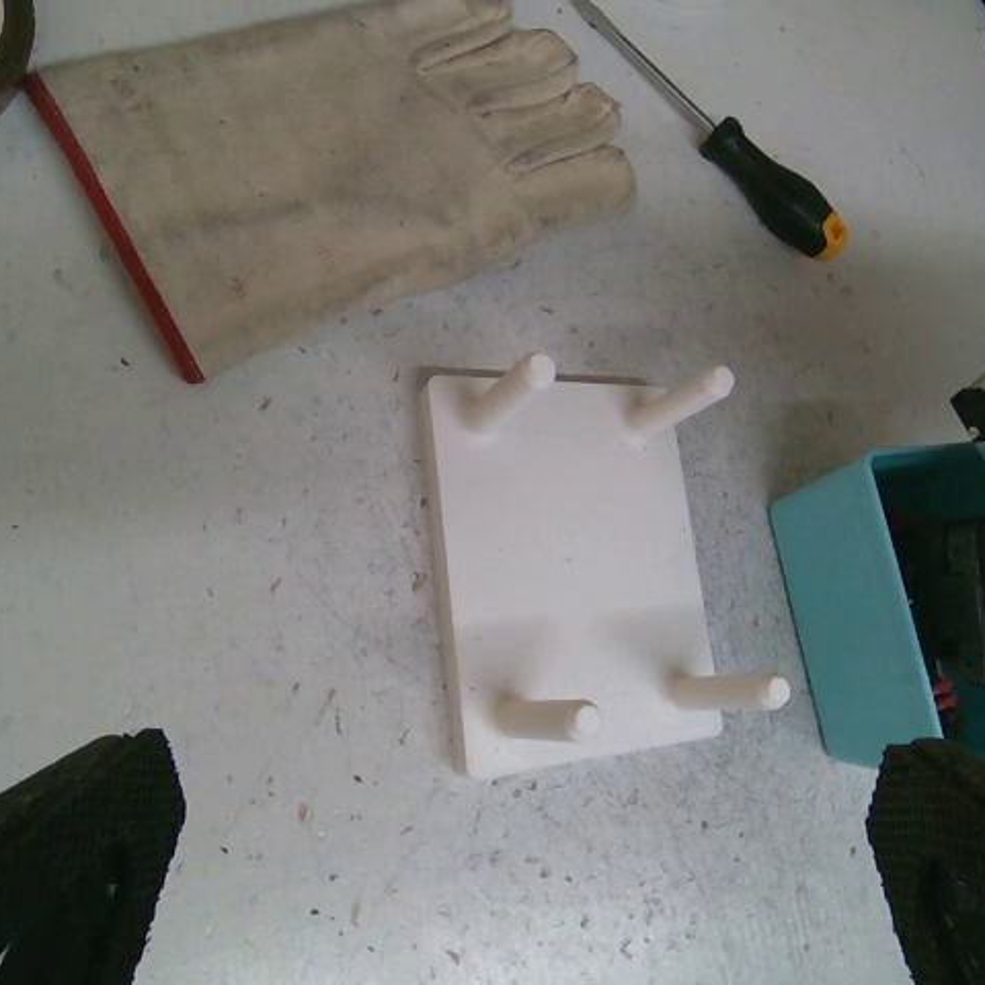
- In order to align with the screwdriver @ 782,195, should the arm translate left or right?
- Right, no doubt.
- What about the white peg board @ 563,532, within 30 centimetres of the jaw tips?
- Yes.
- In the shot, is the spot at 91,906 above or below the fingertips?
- The spot at 91,906 appears below the fingertips in the shot.
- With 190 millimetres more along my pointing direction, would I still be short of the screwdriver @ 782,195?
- Yes.
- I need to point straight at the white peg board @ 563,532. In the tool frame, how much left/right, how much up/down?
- Shift 0.4 inches to the right and 3.3 inches down.
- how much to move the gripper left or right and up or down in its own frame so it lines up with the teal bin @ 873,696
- The sideways and vertical offset from the gripper's axis to the teal bin @ 873,696 is 5.8 inches to the right and 6.1 inches down.
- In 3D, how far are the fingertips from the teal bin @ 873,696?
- Distance is 11.8 inches.
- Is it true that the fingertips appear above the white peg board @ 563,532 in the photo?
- No.
